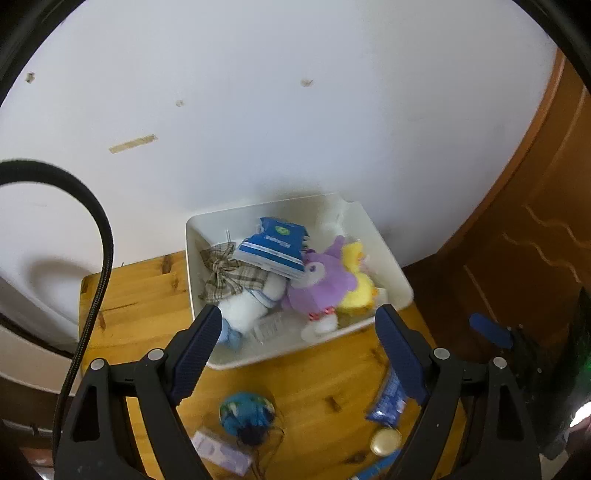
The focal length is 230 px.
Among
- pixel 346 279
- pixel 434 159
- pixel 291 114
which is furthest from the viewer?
pixel 434 159

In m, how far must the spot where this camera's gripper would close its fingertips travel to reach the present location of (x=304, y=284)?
0.151

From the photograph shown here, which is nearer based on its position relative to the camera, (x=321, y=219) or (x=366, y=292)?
(x=366, y=292)

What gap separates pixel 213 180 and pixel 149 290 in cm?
21.7

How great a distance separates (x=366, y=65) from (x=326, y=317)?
321 millimetres

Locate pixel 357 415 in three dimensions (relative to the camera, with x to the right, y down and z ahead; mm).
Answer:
(88, 244, 252)

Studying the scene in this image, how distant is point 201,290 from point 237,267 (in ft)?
0.195

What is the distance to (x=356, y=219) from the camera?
1.250 feet

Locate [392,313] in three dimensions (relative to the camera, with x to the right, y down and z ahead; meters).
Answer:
(0.042, 0.029, 0.090)

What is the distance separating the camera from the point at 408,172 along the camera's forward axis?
1.355ft

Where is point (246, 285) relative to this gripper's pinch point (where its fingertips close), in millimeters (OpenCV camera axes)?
(-63, 14, 150)

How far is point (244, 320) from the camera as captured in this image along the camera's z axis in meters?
0.278

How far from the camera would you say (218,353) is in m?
0.249

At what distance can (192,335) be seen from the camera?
3.03 inches

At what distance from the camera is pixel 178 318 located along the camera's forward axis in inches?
11.90

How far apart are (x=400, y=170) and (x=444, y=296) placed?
105.4cm

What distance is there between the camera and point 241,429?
209 millimetres

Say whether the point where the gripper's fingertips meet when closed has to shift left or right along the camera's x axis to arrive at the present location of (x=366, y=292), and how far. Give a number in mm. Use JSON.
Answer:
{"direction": "right", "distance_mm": 98}

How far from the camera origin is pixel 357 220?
1.244 ft

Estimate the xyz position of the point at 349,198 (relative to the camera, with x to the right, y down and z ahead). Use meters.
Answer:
(0.100, -0.094, 0.412)

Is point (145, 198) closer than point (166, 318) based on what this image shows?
Yes

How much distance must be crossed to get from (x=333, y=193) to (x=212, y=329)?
0.338 meters

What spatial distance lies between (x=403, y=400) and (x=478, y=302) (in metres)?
1.074

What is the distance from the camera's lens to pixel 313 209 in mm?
390

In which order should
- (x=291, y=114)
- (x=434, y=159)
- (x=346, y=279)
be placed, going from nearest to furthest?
(x=291, y=114) → (x=346, y=279) → (x=434, y=159)

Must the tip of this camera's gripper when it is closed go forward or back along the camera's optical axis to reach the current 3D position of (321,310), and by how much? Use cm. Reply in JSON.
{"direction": "forward", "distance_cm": 14.5}

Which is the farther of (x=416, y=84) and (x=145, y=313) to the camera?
(x=145, y=313)
